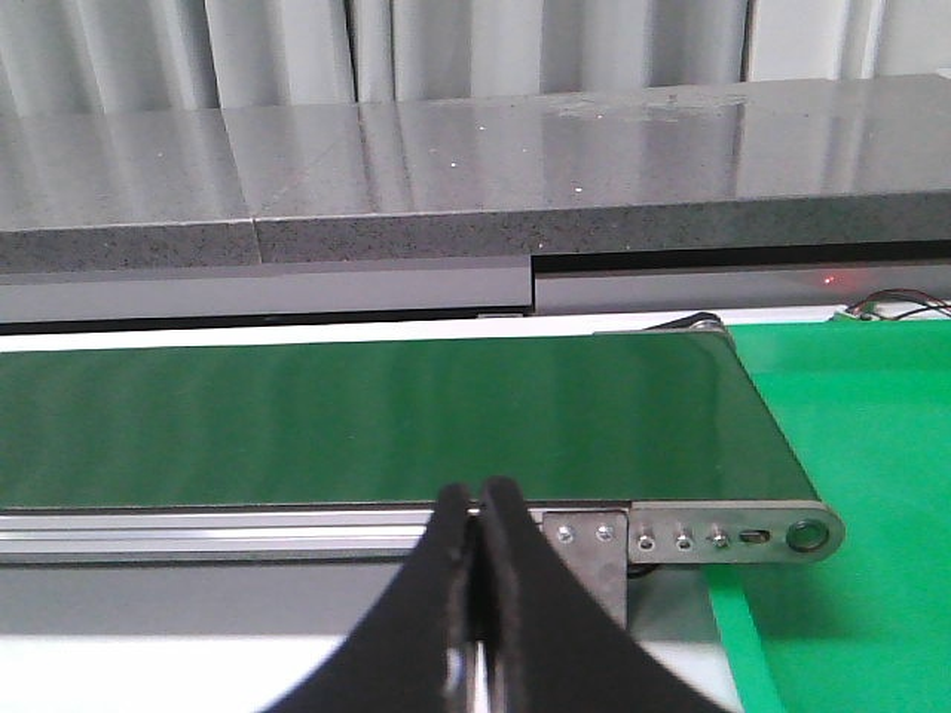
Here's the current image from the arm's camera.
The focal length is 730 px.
Question: Along the approach axis only, how far from the fingertips to the roller at <810, 536>? Answer in centimeters. Answer in JSON.
Answer: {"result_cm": 15}

Question: What lateral offset do the fingertips have to make up to be aligned with the roller at <810, 536>? Answer in centimeters. Answer in JSON. Count right as positive.
Answer: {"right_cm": 13}

